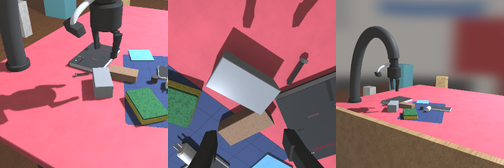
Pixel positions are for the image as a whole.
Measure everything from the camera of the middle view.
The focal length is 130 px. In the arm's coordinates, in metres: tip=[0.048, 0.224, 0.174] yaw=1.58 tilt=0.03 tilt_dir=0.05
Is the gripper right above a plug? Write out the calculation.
Plug: at (185, 152)
Spot straight below the gripper: (245, 93)
Gap right in the image: about -0.124 m
Gap up in the image: about -0.151 m
Image right, in the arm's axes = (cos(yaw), sin(yaw)) = (cos(1.58), sin(1.58)) = (-0.009, 1.000)
Image up, in the arm's axes = (-sin(yaw), cos(yaw)) = (-1.000, -0.009)
Move = gap right * image right + gap up * image up = -0.124 * (-0.009, 1.000) + (-0.151) * (-1.000, -0.009) = (0.152, -0.123) m
Target = tip + move = (0.048, 0.224) + (0.152, -0.123) = (0.200, 0.101) m
Length of the move = sqrt(0.152^2 + (-0.123)^2) = 0.196 m
Lined up (within 0.02 m)? 0.196 >= 0.02, so no
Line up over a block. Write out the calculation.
Block: at (243, 83)
Spot straight below the gripper: (245, 93)
Gap right in the image: about -0.003 m
Gap up in the image: about 0.018 m
Image right, in the arm's axes = (cos(yaw), sin(yaw)) = (cos(1.58), sin(1.58)) = (-0.009, 1.000)
Image up, in the arm's axes = (-sin(yaw), cos(yaw)) = (-1.000, -0.009)
Move = gap right * image right + gap up * image up = -0.003 * (-0.009, 1.000) + 0.018 * (-1.000, -0.009) = (-0.018, -0.003) m
Target = tip + move = (0.048, 0.224) + (-0.018, -0.003) = (0.030, 0.221) m
Length of the move = sqrt((-0.018)^2 + (-0.003)^2) = 0.018 m
Lined up before the move (within 0.02 m)? 0.018 < 0.02, so yes
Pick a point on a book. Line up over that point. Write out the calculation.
Book: at (323, 113)
Spot straight below the gripper: (245, 93)
Gap right in the image: about 0.151 m
Gap up in the image: about -0.064 m
Image right, in the arm's axes = (cos(yaw), sin(yaw)) = (cos(1.58), sin(1.58)) = (-0.009, 1.000)
Image up, in the arm's axes = (-sin(yaw), cos(yaw)) = (-1.000, -0.009)
Move = gap right * image right + gap up * image up = 0.151 * (-0.009, 1.000) + (-0.064) * (-1.000, -0.009) = (0.063, 0.152) m
Target = tip + move = (0.048, 0.224) + (0.063, 0.152) = (0.111, 0.376) m
Length of the move = sqrt(0.063^2 + 0.152^2) = 0.165 m
Lined up before the move (within 0.02 m)? 0.165 >= 0.02, so no
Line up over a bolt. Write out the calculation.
Bolt: at (297, 71)
Spot straight below the gripper: (245, 93)
Gap right in the image: about 0.093 m
Gap up in the image: about 0.021 m
Image right, in the arm's axes = (cos(yaw), sin(yaw)) = (cos(1.58), sin(1.58)) = (-0.009, 1.000)
Image up, in the arm's axes = (-sin(yaw), cos(yaw)) = (-1.000, -0.009)
Move = gap right * image right + gap up * image up = 0.093 * (-0.009, 1.000) + 0.021 * (-1.000, -0.009) = (-0.022, 0.093) m
Target = tip + move = (0.048, 0.224) + (-0.022, 0.093) = (0.026, 0.317) m
Length of the move = sqrt((-0.022)^2 + 0.093^2) = 0.096 m
Lined up before the move (within 0.02 m)? 0.096 >= 0.02, so no
